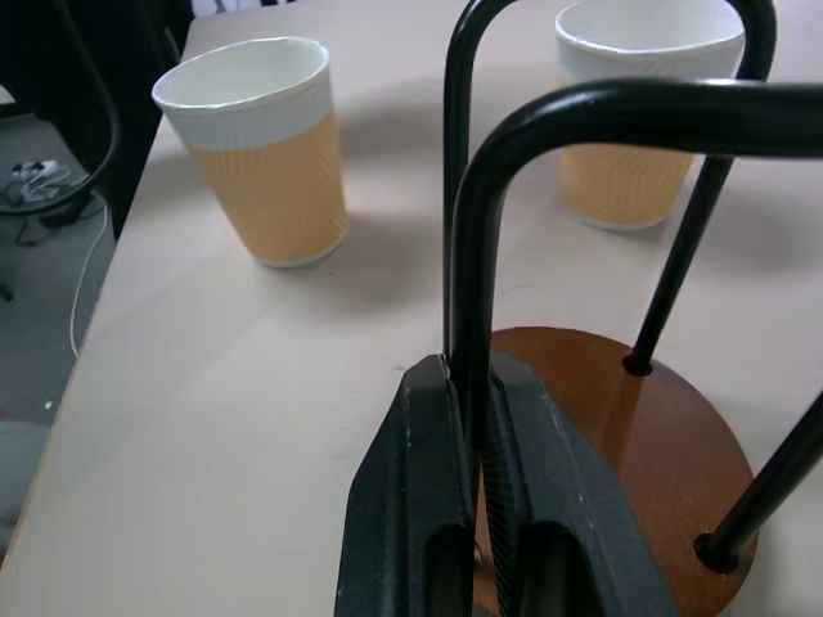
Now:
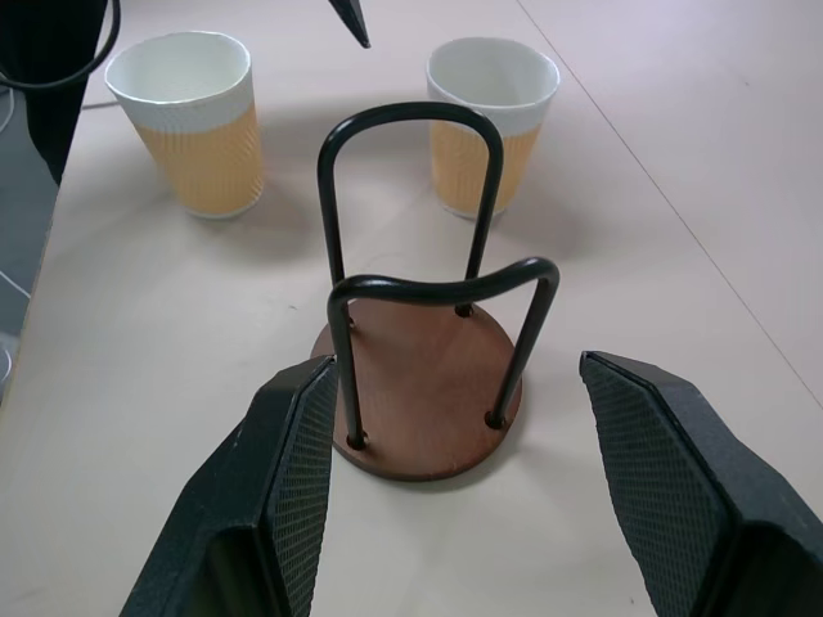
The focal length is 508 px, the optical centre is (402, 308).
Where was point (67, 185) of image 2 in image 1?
[120, 246]
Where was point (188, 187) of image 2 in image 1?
[257, 224]
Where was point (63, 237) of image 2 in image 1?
[112, 303]
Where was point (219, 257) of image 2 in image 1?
[299, 311]
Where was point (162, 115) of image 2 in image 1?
[221, 123]
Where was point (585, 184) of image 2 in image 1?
[766, 176]
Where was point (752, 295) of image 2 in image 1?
out of view
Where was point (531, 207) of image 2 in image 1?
hidden
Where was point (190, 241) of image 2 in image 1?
[262, 294]
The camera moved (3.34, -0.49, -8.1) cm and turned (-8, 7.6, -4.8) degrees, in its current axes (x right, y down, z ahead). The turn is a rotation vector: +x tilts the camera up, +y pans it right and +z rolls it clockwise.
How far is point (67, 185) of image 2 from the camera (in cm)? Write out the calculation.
Same point in image 1: (120, 246)
Lens distortion: small
Corrected for the turn = (120, 246) rotated by (8, -7.6, 4.8) degrees = (23, 133)
Parallax in y = 133 - 185 = -52 px
Pixels from centre = 133 - 308 = -175 px
Depth = (focal length · move down - pixels from centre · move ahead) / parallax = (508 · (-0.49) - (-175) · (-8.1)) / (-52) = (-248.92 - 1417.5) / (-52) = -1666.42 / (-52) = 32.0 cm
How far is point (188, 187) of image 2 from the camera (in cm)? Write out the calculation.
Same point in image 1: (257, 224)
Lens distortion: small
Corrected for the turn = (257, 224) rotated by (8, -7.6, 4.8) degrees = (185, 127)
Parallax in y = 127 - 187 = -60 px
Pixels from centre = 127 - 308 = -181 px
Depth = (focal length · move down - pixels from centre · move ahead) / parallax = (508 · (-0.49) - (-181) · (-8.1)) / (-60) = (-248.92 - 1466.1) / (-60) = -1715.02 / (-60) = 28.6 cm
